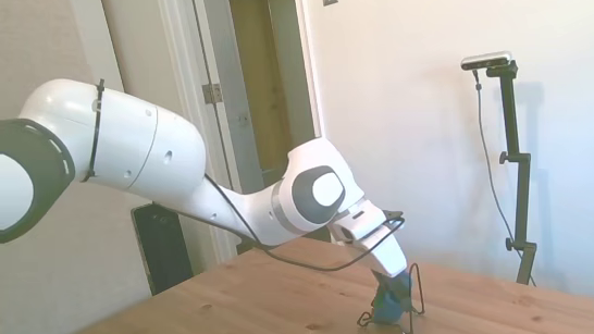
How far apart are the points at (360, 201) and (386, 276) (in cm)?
13.9
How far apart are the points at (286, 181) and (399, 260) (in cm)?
21.8
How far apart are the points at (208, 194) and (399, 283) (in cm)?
35.8
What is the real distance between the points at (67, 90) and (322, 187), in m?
0.343
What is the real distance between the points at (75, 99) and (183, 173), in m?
0.130
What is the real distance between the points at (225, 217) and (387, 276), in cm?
29.2
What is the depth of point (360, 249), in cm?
76.1
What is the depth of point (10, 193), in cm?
34.6
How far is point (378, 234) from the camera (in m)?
0.679
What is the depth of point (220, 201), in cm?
65.1
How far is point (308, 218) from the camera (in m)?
0.631
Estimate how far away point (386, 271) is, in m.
0.674
